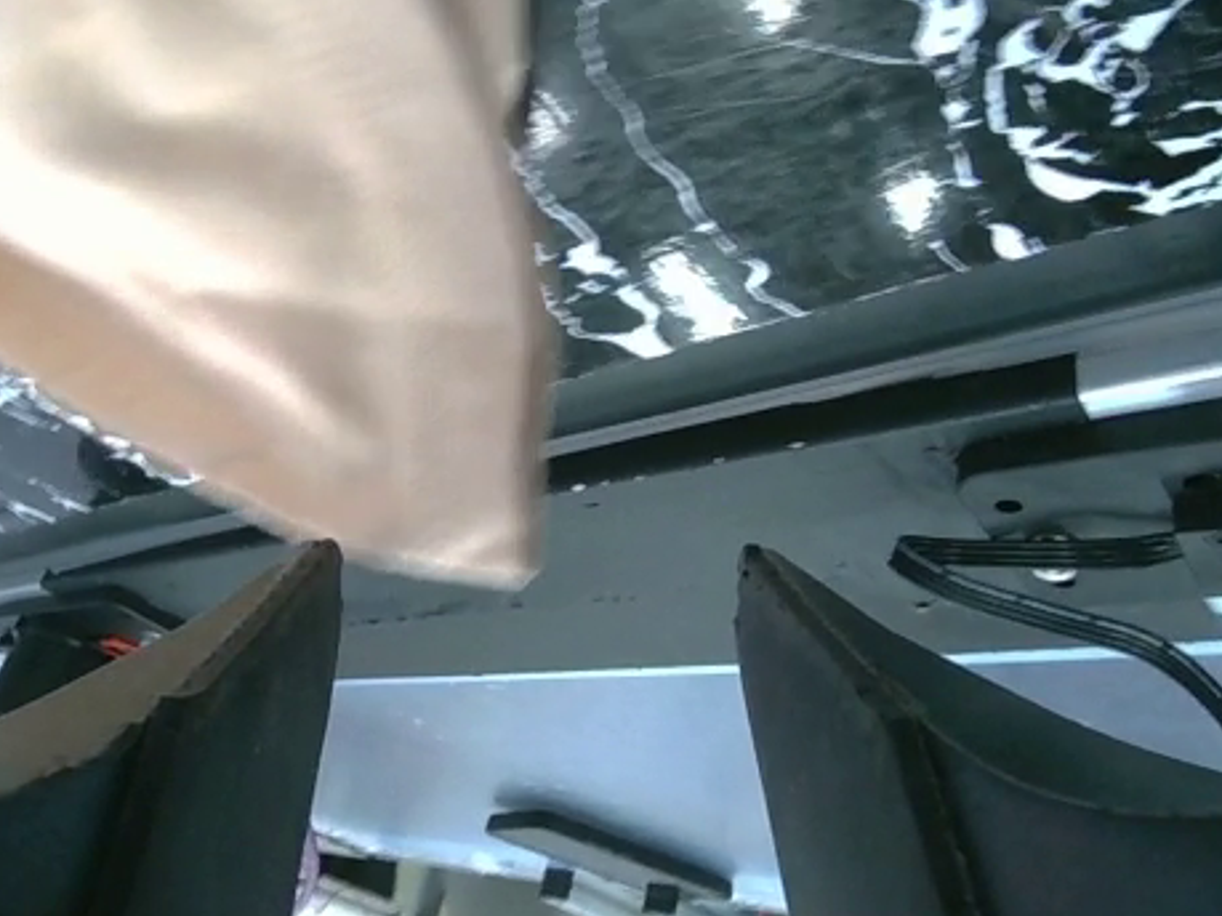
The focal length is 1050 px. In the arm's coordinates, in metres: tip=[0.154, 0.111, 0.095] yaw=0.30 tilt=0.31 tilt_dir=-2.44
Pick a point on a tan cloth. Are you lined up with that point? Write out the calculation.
Tan cloth: at (113, 75)
Where the gripper would land: (669, 149)
Error right in the picture: about -0.065 m
Error up in the picture: about 0.050 m
Picture right, in the arm's axes = (cos(yaw), sin(yaw)) = (cos(0.30), sin(0.30)) = (0.955, 0.296)
Picture up, in the arm's axes = (-sin(yaw), cos(yaw)) = (-0.296, 0.955)
Move = error right * picture right + error up * picture up = -0.065 * (0.955, 0.296) + 0.050 * (-0.296, 0.955) = (-0.077, 0.029) m
Goal = tip + move = (0.154, 0.111) + (-0.077, 0.029) = (0.077, 0.140) m
Distance to move = sqrt((-0.077)^2 + 0.029^2) = 0.082 m
Lined up (within 0.02 m)? 0.082 >= 0.02, so no
